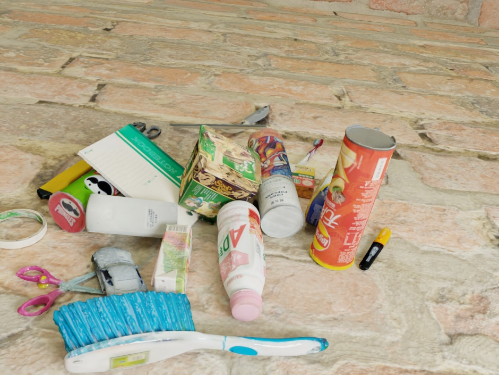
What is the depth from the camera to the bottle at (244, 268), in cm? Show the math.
Opposite edges: (237, 200), (246, 321)
Actual size across the view ≈ 17.1 cm
Size in pixels = √((246 - 237)² + (321 - 200)²) = 121 px
Focal length ≈ 490 px
Distance from the camera = focal length × actual size / size in pixels = 490 × 17.1 / 121 = 69.2 cm
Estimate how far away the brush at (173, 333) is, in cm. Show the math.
Opposite edges: (64, 364), (328, 342)
Actual size across the view ≈ 31.4 cm
Size in pixels = √((328 - 64)² + (364 - 342)²) = 265 px
Distance from the camera = focal length × actual size / size in pixels = 490 × 31.4 / 265 = 58.1 cm
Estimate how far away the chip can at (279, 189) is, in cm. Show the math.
Opposite edges: (267, 128), (285, 237)
Actual size across the view ≈ 19.3 cm
Size in pixels = √((285 - 267)² + (237 - 128)²) = 110 px
Distance from the camera = focal length × actual size / size in pixels = 490 × 19.3 / 110 = 86.0 cm
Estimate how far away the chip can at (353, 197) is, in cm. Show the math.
Opposite edges: (373, 129), (330, 269)
Actual size across the view ≈ 21.1 cm
Size in pixels = √((373 - 330)² + (269 - 129)²) = 146 px
Distance from the camera = focal length × actual size / size in pixels = 490 × 21.1 / 146 = 70.8 cm
